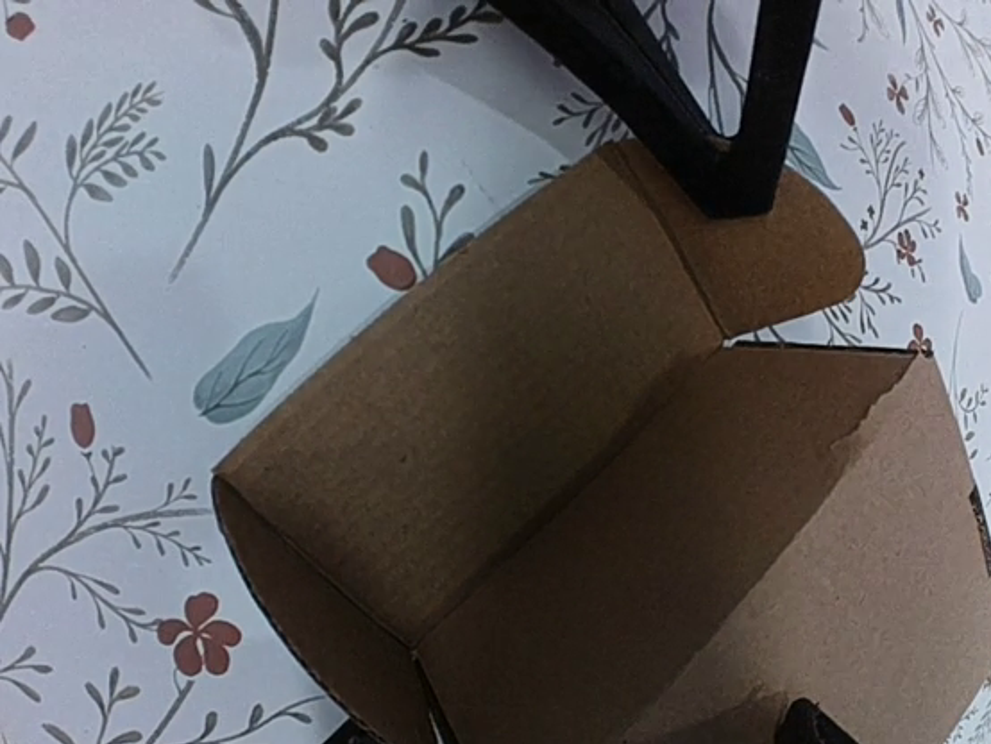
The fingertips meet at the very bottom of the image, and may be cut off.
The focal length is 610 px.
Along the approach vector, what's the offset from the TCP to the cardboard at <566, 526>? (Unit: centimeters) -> 4.1cm
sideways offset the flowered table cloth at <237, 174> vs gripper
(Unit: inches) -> 2.6in left
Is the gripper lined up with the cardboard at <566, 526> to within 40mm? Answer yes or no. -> Yes
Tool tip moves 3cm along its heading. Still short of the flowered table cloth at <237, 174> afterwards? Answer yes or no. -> Yes
